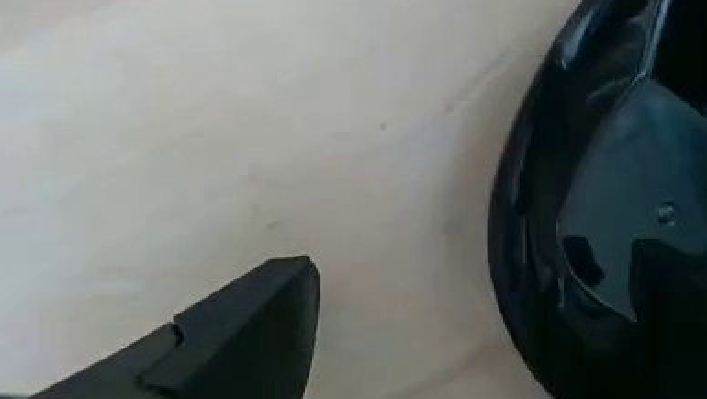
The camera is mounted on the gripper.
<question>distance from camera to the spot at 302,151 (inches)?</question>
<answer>About 4.7 in.</answer>
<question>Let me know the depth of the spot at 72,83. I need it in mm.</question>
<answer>116 mm from the camera.</answer>
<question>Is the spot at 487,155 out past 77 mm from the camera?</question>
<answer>yep</answer>
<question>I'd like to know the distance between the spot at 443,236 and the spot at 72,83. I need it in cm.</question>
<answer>~7.7 cm</answer>
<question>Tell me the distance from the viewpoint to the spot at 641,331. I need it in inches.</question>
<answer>Depth: 3.9 in.</answer>
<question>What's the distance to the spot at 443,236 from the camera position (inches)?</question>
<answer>The spot at 443,236 sits about 4.7 in away.</answer>
